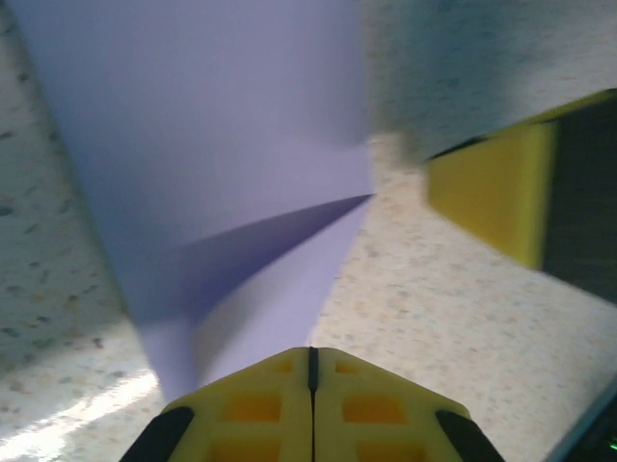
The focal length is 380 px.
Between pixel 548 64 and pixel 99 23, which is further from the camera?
pixel 548 64

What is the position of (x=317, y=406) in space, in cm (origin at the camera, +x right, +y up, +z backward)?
(0.2, -3.1, -6.5)

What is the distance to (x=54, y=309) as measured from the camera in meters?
0.098

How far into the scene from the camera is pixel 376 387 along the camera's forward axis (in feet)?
0.231

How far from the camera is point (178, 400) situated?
0.067m

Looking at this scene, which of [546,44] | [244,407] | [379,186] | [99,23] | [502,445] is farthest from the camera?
[502,445]

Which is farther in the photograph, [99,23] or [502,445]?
[502,445]

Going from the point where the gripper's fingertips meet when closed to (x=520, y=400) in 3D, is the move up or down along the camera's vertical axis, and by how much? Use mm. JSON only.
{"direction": "down", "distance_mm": 84}

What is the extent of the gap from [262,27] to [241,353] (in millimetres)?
108

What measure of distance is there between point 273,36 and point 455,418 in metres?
0.116

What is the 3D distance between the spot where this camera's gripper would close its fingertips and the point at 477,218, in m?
0.059

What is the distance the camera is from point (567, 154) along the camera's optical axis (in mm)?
83

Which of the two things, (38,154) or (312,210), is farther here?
(312,210)

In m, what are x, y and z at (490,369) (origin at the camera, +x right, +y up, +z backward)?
(0.111, -0.085, -0.227)

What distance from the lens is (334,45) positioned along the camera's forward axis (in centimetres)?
13.3

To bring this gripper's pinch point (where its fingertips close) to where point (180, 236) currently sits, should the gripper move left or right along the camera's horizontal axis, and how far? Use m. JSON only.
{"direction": "left", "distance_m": 0.040}

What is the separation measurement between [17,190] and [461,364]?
0.214 metres

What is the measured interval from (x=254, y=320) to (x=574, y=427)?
342mm

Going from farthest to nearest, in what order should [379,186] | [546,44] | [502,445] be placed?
1. [502,445]
2. [546,44]
3. [379,186]

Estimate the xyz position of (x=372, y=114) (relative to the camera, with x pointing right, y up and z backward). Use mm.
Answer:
(25, 46, -147)

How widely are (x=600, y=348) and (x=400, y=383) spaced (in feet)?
1.180

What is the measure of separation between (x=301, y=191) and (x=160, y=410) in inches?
3.36

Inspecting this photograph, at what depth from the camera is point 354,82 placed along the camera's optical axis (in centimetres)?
14.0

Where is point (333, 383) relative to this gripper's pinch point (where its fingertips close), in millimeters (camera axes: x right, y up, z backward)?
(3, 5, 22)

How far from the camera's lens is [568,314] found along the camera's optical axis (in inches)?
11.02

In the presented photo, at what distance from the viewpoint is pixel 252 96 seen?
0.119 meters

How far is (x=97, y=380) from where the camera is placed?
0.348ft
